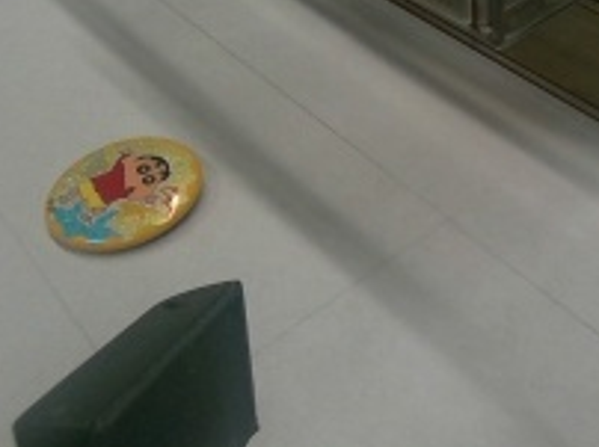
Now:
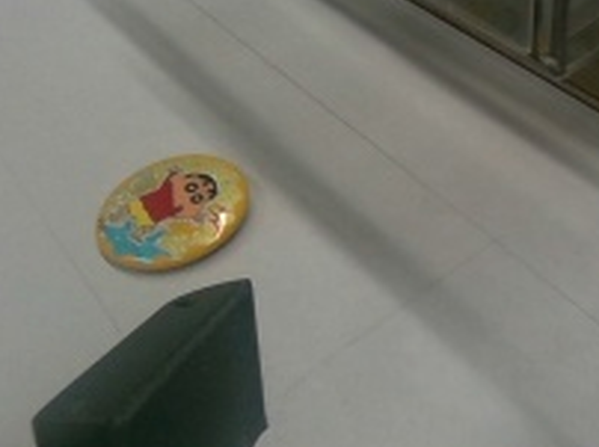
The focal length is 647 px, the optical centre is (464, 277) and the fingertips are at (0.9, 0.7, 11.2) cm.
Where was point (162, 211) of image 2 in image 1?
[114, 193]
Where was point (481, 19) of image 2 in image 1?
out of view
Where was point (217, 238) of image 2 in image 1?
[170, 218]
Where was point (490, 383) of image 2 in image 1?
[443, 356]
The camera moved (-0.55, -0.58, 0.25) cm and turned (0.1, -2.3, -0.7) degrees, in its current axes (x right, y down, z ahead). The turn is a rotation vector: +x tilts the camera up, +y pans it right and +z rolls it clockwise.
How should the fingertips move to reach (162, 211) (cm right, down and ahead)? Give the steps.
In image 1: (114, 193)
Lens distortion: small
With the camera's turn undone = (114, 193) rotated by (-0.1, 2.3, 0.7) degrees = (148, 192)
Parallax in y = 192 - 211 = -19 px
Pixels from centre = 192 - 277 = -85 px
Depth = (focal length * move down - pixels from centre * move ahead) / parallax = (647 * (-0.58) - (-85) * 0.25) / (-19) = (-375.26 - (-21.25)) / (-19) = -354.01 / (-19) = 18.6 cm
Right of the camera = (x - centre x) * depth / focal length = (162 - 464) * 18.6 / 647 = -8.7 cm
Down from the camera = (y - centre y) * depth / focal length = (211 - 277) * 18.6 / 647 = -1.9 cm
From the fingertips = (right, down, depth) - fingertips = (-8.7, -1.9, 18.6) - (0.9, 0.7, 11.2) = (-9.6, -2.6, 7.4) cm
Is that point where the fingertips would close? no
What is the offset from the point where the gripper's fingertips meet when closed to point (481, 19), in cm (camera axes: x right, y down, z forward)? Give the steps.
In image 1: out of view, so can't triangulate
Estimated depth ≈ 12.4 cm
Right of the camera = (x - centre x) * depth / focal length = (481 - 464) * 12.4 / 647 = 0.3 cm
Down from the camera = (y - centre y) * depth / focal length = (19 - 277) * 12.4 / 647 = -4.9 cm
From the fingertips = (right, down, depth) - fingertips = (0.3, -4.9, 12.4) - (0.9, 0.7, 11.2) = (-0.6, -5.6, 1.2) cm
Is that point where the fingertips would close? no
